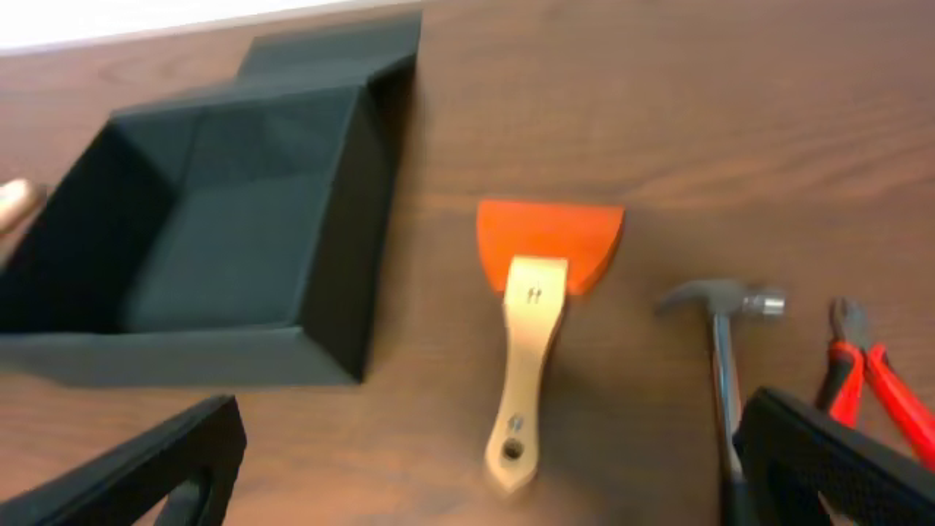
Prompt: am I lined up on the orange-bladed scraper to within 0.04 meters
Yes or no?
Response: No.

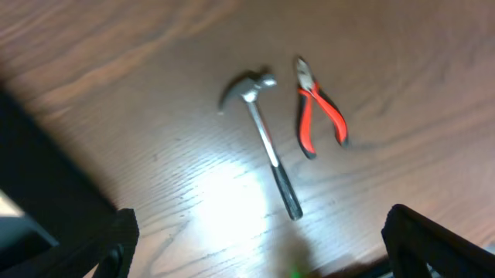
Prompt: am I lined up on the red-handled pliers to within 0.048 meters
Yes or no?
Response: No.

